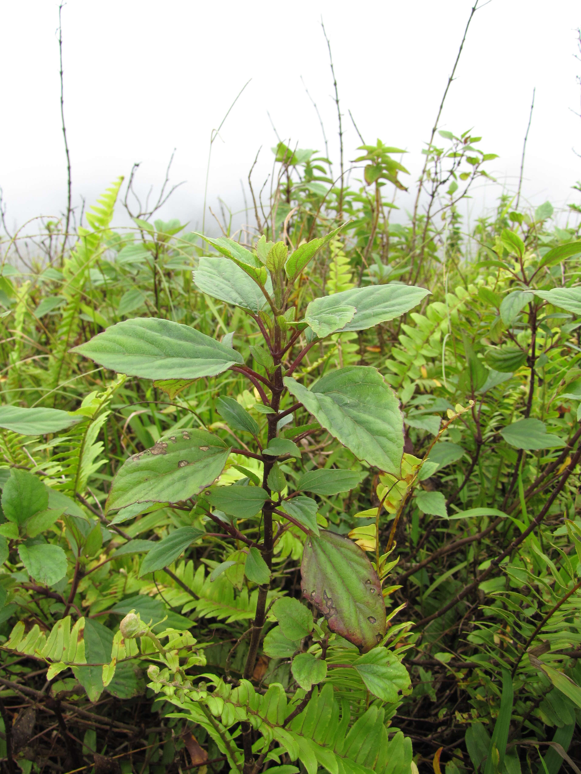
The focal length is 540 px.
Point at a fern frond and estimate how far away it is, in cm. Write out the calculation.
Location: (81, 275)
Edge pixels: (49, 388), (120, 177)
Span in pixels = √((120 − 49)² + (388 − 177)²) = 223 px
Physical span ≈ 22.2 cm
Depth = focal length × physical span ÷ span in pixels = 540 × 22.2 ÷ 223 = 53.8 cm
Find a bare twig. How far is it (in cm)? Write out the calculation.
Location: (523, 149)
Edge pixels: (516, 208), (534, 89)
Span in pixels = √((534 − 516)² + (208 − 89)²) = 120 px
Physical span ≈ 16.0 cm
Depth = focal length × physical span ÷ span in pixels = 540 × 16.0 ÷ 120 = 72.0 cm
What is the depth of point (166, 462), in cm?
21.0
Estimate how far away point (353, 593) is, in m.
0.21
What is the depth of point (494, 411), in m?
0.38
